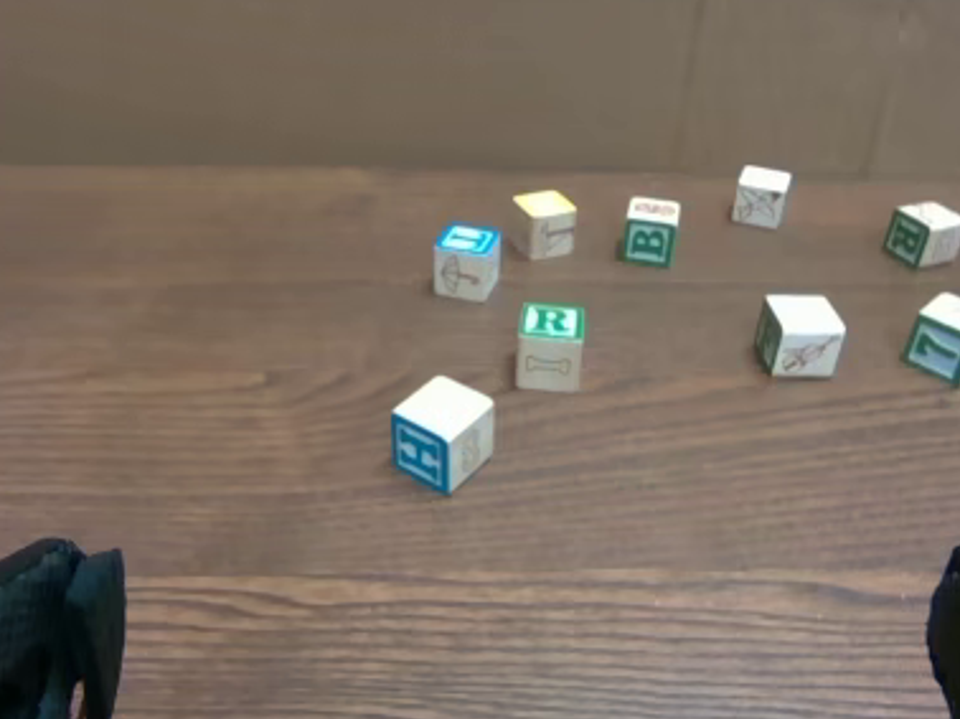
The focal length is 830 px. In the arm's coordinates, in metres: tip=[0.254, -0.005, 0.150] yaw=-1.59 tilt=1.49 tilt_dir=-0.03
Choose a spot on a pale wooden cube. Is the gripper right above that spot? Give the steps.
Pale wooden cube: at (445, 415)
Where the gripper would land: below the picture
Gap right in the picture ~ -0.013 m
Gap up in the picture ~ 0.192 m
Picture right, in the arm's axes = (cos(yaw), sin(yaw)) = (cos(-1.59), sin(-1.59)) = (-0.019, -1.000)
Picture up, in the arm's axes = (-sin(yaw), cos(yaw)) = (1.000, -0.019)
Move = gap right * picture right + gap up * picture up = -0.013 * (-0.019, -1.000) + 0.192 * (1.000, -0.019) = (0.192, 0.009) m
Target = tip + move = (0.254, -0.005) + (0.192, 0.009) = (0.446, 0.004) m
Length of the move = sqrt(0.192**2 + 0.009**2) = 0.192 m
Lined up (within 0.02 m)? 0.192 >= 0.02, so no
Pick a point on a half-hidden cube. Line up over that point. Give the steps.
Half-hidden cube: at (953, 336)
Where the gripper would land: below the picture
Gap right in the picture ~ 0.230 m
Gap up in the picture ~ 0.268 m
Picture right, in the arm's axes = (cos(yaw), sin(yaw)) = (cos(-1.59), sin(-1.59)) = (-0.019, -1.000)
Picture up, in the arm's axes = (-sin(yaw), cos(yaw)) = (1.000, -0.019)
Move = gap right * picture right + gap up * picture up = 0.230 * (-0.019, -1.000) + 0.268 * (1.000, -0.019) = (0.264, -0.235) m
Target = tip + move = (0.254, -0.005) + (0.264, -0.235) = (0.518, -0.240) m
Length of the move = sqrt(0.264**2 + (-0.235)**2) = 0.353 m
Lined up before moving (within 0.02 m)? 0.353 >= 0.02, so no
